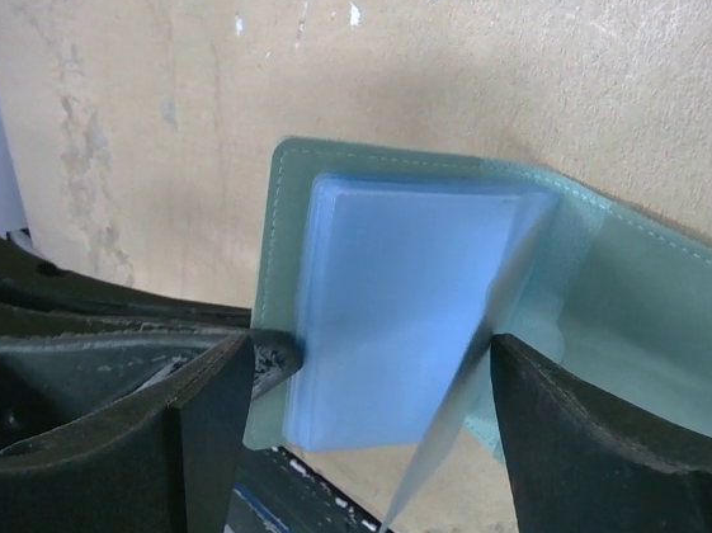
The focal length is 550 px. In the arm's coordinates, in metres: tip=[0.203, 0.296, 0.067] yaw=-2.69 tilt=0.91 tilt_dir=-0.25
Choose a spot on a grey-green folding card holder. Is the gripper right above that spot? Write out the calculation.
Grey-green folding card holder: at (697, 336)
Where the gripper would land: (399, 331)
Error right in the image ≈ 0.064 m
Error up in the image ≈ 0.003 m
Image right, in the arm's axes = (cos(yaw), sin(yaw)) = (cos(-2.69), sin(-2.69)) = (-0.900, -0.436)
Image up, in the arm's axes = (-sin(yaw), cos(yaw)) = (0.436, -0.900)
Move = error right · image right + error up · image up = 0.064 · (-0.900, -0.436) + 0.003 · (0.436, -0.900) = (-0.056, -0.031) m
New position = tip + move = (0.203, 0.296) + (-0.056, -0.031) = (0.147, 0.265) m
Length of the move = √((-0.056)² + (-0.031)²) = 0.064 m
Lined up (within 0.02 m)? 0.064 ≥ 0.02, so no
